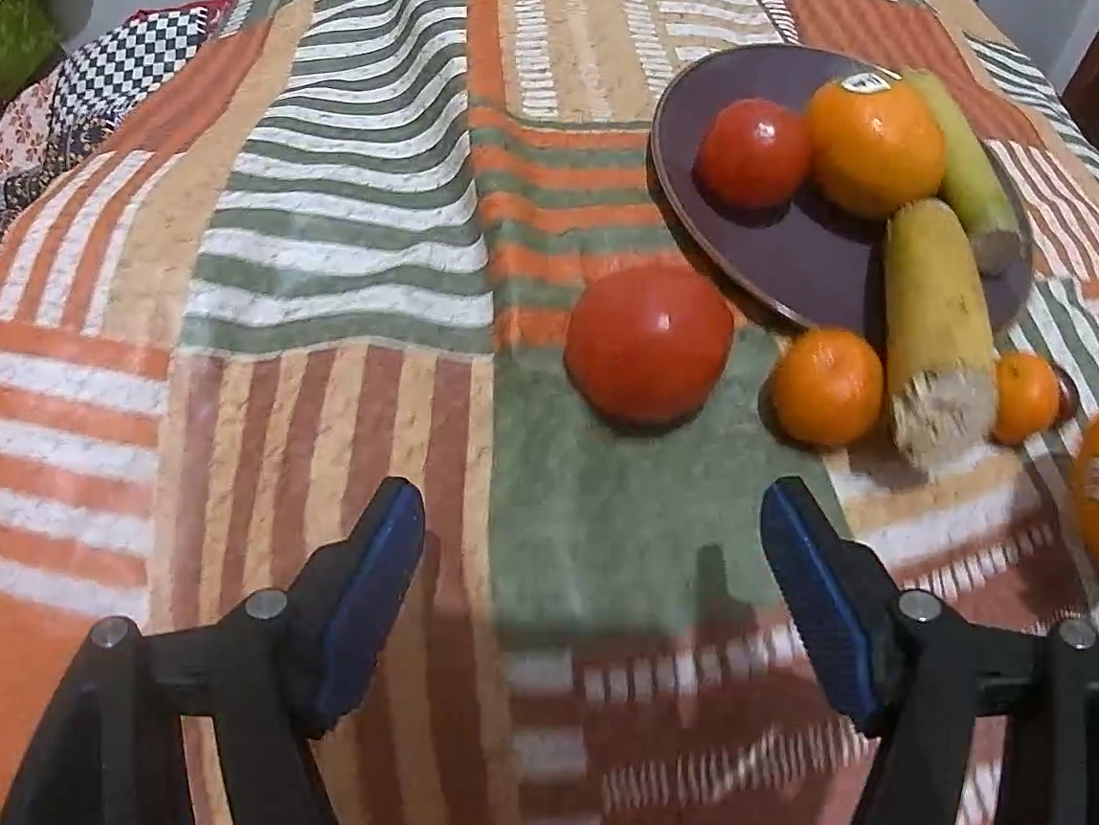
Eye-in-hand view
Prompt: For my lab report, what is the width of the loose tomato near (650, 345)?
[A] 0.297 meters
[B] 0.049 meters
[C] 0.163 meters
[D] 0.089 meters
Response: B

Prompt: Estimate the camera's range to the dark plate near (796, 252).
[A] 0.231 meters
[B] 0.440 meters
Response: A

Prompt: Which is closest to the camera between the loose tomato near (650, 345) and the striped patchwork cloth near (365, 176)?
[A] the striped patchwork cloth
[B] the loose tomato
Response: B

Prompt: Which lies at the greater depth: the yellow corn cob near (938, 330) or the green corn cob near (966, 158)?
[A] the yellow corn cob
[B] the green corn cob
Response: B

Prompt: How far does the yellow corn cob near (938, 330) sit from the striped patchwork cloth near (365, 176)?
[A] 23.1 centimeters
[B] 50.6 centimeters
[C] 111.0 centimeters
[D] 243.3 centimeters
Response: A

